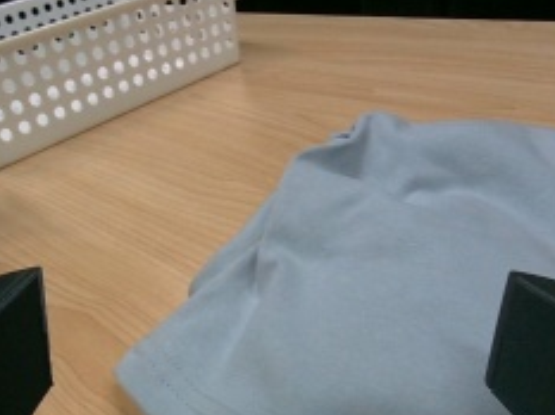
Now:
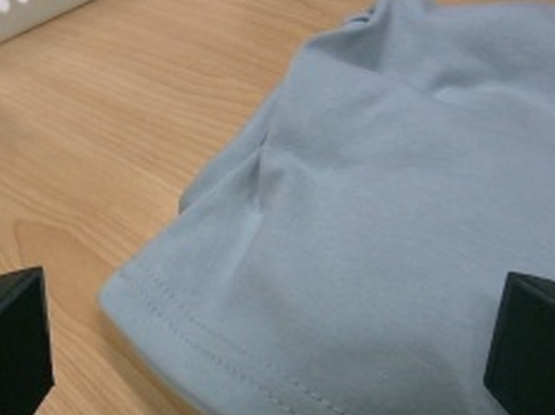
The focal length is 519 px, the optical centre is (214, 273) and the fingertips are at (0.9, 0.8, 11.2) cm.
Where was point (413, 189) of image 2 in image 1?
[384, 274]
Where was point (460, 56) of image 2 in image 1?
[428, 165]
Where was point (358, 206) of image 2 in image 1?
[339, 290]
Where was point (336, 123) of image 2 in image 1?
[321, 221]
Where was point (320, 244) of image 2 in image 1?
[306, 323]
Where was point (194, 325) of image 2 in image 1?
[197, 394]
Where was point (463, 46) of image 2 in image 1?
[430, 157]
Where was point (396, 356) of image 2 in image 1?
out of view
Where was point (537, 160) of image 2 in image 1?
[490, 248]
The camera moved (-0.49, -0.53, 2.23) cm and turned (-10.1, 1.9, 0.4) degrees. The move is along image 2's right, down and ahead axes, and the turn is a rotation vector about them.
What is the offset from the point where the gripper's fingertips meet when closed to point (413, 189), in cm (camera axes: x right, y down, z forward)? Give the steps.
Same point in image 1: (384, 274)
Lens distortion: small
Corrected for the turn = (384, 274) rotated by (10.1, -1.9, -0.4) degrees = (367, 181)
Shift in x = 367 - 413 = -46 px
Pixels from centre = 367 - 214 = 153 px
Depth = (focal length * move right - pixels from centre * move ahead) / shift = (519 * (-0.49) - 153 * 2.23) / (-46) = (-254.31 - 341.19) / (-46) = -595.5 / (-46) = 12.9 cm
Right of the camera = (x - centre x) * depth / focal length = (413 - 214) * 12.9 / 519 = 4.9 cm
Down from the camera = (y - centre y) * depth / focal length = (189 - 273) * 12.9 / 519 = -2.1 cm
Offset = (right, down, depth) - fingertips = (4.9, -2.1, 12.9) - (0.9, 0.8, 11.2) = (4.0, -2.9, 1.7) cm
Between the fingers? no
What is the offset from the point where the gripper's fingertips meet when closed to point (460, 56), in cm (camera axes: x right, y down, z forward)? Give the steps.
Same point in image 1: (428, 165)
Lens distortion: small
Corrected for the turn = (428, 165) rotated by (10.1, -1.9, -0.4) degrees = (418, 65)
Shift in x = 418 - 460 = -42 px
Pixels from centre = 418 - 214 = 204 px
Depth = (focal length * move right - pixels from centre * move ahead) / shift = (519 * (-0.49) - 204 * 2.23) / (-42) = (-254.31 - 454.92) / (-42) = -709.23 / (-42) = 16.9 cm
Right of the camera = (x - centre x) * depth / focal length = (460 - 214) * 16.9 / 519 = 8.0 cm
Down from the camera = (y - centre y) * depth / focal length = (56 - 273) * 16.9 / 519 = -7.1 cm
Offset = (right, down, depth) - fingertips = (8.0, -7.1, 16.9) - (0.9, 0.8, 11.2) = (7.1, -7.9, 5.7) cm
Between the fingers? no
